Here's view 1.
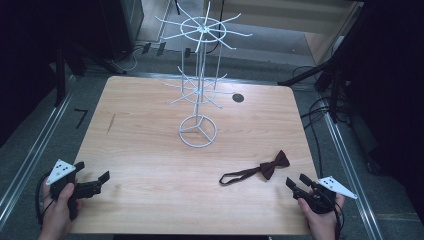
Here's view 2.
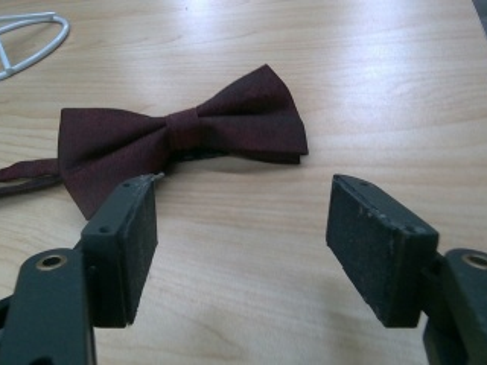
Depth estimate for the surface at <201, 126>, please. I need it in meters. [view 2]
0.174 meters
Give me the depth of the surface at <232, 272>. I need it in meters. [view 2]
0.132 meters
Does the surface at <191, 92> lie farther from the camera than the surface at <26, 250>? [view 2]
yes
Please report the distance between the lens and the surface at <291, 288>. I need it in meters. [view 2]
0.125 meters
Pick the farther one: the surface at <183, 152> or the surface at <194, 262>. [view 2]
the surface at <183, 152>
